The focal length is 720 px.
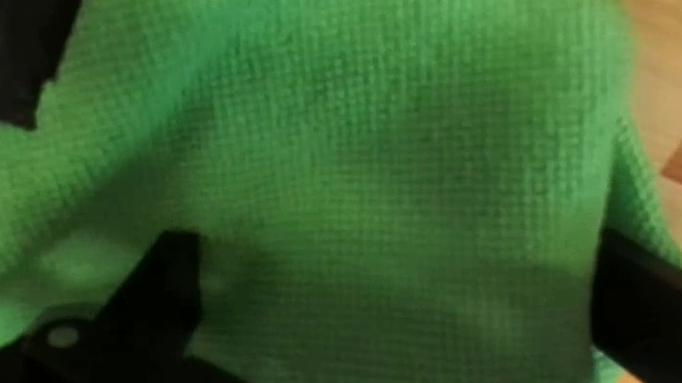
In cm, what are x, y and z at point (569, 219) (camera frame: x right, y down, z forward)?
(4.2, 0.5, 13.9)

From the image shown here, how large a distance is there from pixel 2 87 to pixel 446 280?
9.1 centimetres

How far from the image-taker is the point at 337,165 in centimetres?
14.2

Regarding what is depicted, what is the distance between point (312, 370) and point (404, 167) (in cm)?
4.7

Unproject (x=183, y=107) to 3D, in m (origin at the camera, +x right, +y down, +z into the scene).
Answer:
(-0.030, -0.016, 0.134)

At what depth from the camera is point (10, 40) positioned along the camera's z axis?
118 millimetres

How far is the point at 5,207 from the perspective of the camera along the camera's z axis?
13.0 centimetres

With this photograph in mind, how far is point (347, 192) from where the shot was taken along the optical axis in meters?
0.143

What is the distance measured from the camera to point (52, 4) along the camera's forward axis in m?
0.117

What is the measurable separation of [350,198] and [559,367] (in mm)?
52

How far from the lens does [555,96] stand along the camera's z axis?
0.133 m

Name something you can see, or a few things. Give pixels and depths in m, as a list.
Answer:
- towel (366, 52): 0.134 m

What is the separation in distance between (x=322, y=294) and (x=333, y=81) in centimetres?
4.4

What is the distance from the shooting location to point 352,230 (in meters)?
0.145

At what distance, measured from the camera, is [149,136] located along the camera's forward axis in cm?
13.4
